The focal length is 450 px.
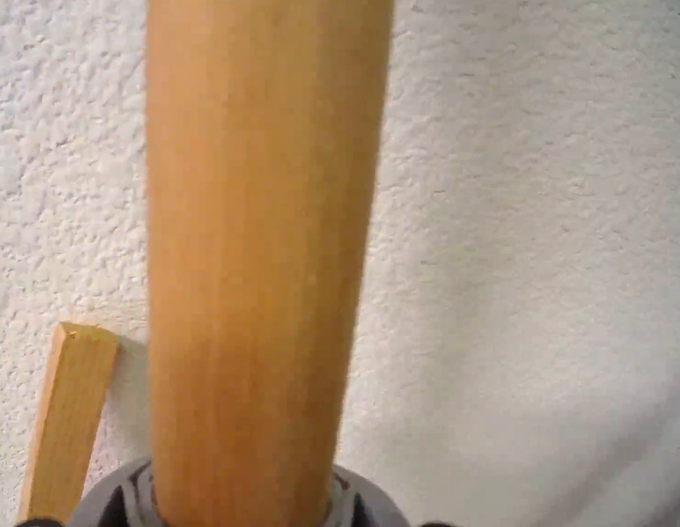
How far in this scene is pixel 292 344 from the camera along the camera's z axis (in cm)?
6.3

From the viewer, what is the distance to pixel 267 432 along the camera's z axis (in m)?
0.065

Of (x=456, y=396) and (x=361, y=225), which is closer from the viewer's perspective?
(x=361, y=225)

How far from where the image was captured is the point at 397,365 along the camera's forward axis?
18.5 centimetres

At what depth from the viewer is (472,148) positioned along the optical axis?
14.9 centimetres

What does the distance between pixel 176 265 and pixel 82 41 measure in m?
0.095

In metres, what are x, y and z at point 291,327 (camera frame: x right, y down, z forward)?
(-0.006, 0.009, 0.062)

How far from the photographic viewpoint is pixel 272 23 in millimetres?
54

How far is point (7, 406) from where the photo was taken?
0.537 ft

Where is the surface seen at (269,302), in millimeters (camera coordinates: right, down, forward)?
(-9, 5, 61)

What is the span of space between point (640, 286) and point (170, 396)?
191 mm

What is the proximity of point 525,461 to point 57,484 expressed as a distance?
221 mm

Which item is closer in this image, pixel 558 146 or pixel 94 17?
pixel 94 17

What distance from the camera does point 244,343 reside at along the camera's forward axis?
0.201 ft

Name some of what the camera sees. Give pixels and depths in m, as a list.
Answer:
- dowel (266,198): 0.058 m

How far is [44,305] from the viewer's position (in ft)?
0.480

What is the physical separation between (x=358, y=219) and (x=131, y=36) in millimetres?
96

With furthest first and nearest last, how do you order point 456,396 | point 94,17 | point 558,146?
point 456,396
point 558,146
point 94,17
